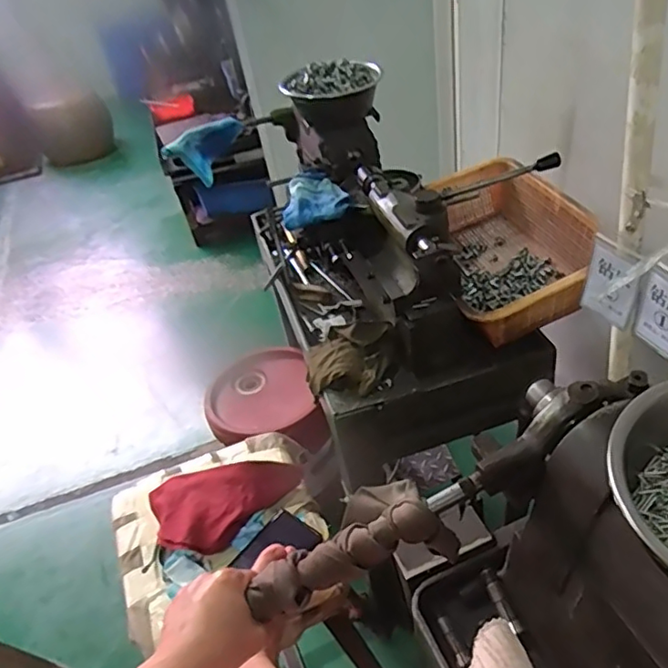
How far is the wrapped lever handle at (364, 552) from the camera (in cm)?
49.6
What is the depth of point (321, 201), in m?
0.908
